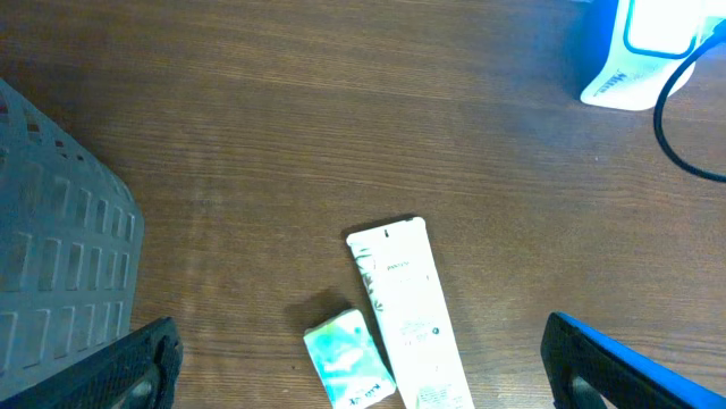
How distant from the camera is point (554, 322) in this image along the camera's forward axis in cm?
9.1

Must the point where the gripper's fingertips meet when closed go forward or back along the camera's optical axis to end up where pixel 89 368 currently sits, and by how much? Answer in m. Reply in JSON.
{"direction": "back", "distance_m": 0.029}

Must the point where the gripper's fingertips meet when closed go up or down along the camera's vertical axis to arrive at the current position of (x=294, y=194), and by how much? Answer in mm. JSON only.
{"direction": "up", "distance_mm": 44}

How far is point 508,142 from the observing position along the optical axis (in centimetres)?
39.5

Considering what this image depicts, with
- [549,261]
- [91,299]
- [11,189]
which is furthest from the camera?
[549,261]

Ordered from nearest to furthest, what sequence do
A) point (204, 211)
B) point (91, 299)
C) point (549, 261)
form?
point (91, 299), point (204, 211), point (549, 261)

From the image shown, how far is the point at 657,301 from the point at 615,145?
16.9cm

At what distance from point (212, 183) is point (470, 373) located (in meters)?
0.30

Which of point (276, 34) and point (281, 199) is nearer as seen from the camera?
point (281, 199)

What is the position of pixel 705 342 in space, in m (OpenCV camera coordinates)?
(0.341, 0.138, 0.367)

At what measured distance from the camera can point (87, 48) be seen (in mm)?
372

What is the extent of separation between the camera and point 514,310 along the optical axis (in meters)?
0.35

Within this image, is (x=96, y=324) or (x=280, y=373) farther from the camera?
(x=280, y=373)

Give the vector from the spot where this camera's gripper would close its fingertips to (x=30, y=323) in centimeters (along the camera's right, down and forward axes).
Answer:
(-16.5, 2.5, 8.6)

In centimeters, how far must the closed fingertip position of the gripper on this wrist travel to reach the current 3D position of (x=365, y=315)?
25.5

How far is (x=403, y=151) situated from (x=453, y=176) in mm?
57

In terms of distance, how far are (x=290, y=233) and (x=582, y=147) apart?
0.33m

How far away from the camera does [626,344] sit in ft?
1.18

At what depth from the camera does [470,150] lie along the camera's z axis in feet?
1.27

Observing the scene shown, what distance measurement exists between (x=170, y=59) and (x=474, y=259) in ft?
1.22

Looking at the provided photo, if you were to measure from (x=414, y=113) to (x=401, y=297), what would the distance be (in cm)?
19.3

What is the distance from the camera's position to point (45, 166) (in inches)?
7.40

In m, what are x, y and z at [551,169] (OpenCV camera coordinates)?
(0.200, -0.038, 0.393)

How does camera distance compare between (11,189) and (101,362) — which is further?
(11,189)

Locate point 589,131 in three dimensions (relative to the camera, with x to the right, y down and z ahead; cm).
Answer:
(25.0, -8.3, 40.8)

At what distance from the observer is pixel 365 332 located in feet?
1.02

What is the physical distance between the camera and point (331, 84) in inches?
15.36
